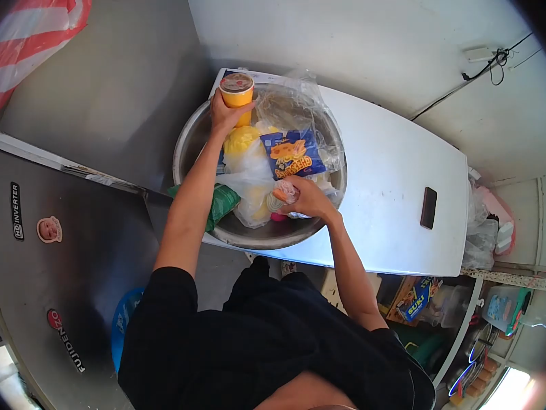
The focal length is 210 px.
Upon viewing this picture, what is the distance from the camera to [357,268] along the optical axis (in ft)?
1.341

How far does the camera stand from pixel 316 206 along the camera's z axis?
17.10 inches

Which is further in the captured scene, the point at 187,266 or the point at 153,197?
the point at 153,197

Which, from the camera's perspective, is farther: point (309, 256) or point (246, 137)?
point (309, 256)

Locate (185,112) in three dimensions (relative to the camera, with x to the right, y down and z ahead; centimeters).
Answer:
(-31.0, -33.2, 65.0)

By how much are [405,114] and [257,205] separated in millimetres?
820

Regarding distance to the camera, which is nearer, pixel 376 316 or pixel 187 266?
pixel 187 266

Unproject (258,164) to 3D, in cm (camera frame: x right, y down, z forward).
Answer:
(-3.5, -10.2, 52.3)

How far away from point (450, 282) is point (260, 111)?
1.536 meters

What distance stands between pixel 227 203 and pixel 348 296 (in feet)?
1.188

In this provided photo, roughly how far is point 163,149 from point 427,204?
1.000m

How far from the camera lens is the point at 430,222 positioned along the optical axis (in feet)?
2.230

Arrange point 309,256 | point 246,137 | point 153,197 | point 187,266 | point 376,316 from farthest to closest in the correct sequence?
point 309,256
point 153,197
point 246,137
point 376,316
point 187,266

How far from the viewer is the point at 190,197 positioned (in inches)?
14.16

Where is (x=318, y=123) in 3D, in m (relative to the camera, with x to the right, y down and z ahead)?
(0.106, -0.189, 0.452)

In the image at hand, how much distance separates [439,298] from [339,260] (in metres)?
1.254

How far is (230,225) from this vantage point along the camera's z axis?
1.896 feet

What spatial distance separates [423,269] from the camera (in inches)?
26.84

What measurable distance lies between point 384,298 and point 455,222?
1.231 metres

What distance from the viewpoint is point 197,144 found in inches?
21.58

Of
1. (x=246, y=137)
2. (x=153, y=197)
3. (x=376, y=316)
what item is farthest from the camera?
(x=153, y=197)

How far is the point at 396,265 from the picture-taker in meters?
0.677

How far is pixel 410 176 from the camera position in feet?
2.280
